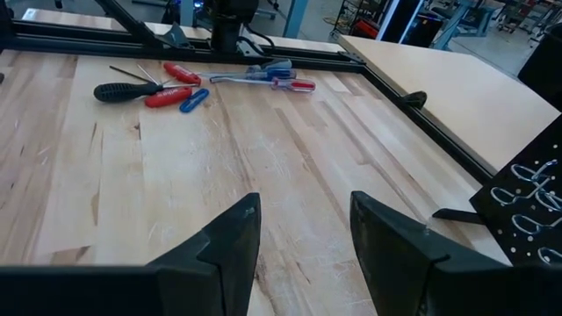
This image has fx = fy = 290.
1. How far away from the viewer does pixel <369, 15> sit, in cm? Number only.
291
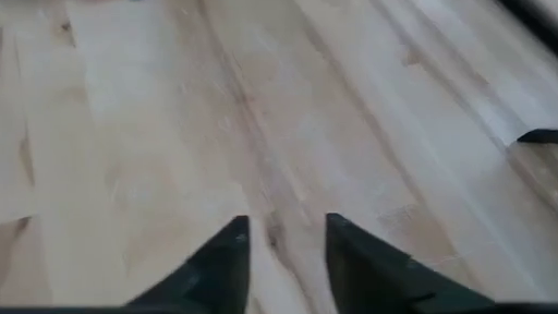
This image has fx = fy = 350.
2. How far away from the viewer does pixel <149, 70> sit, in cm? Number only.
30
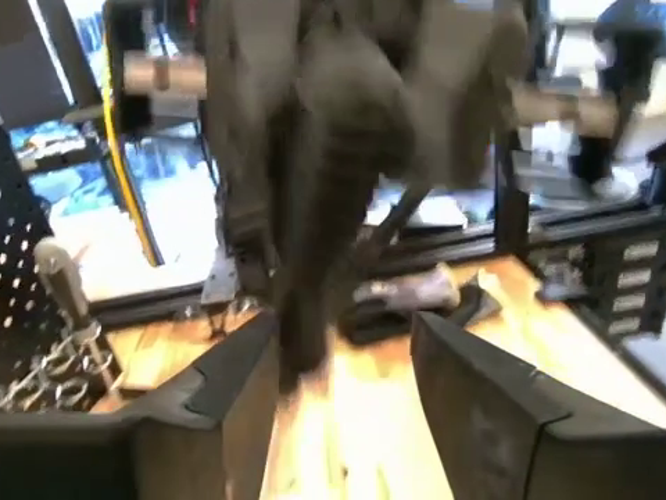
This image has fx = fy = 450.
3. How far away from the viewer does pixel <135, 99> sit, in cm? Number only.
17
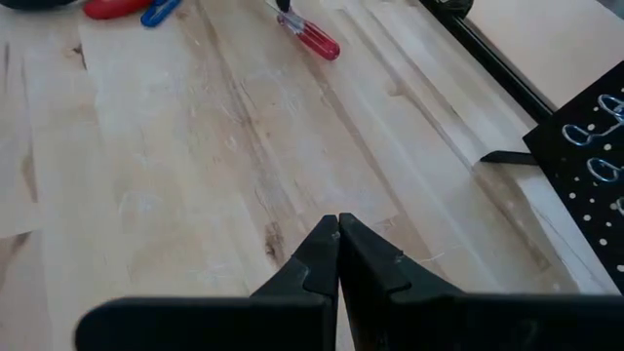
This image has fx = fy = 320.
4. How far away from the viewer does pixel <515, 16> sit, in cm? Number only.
69
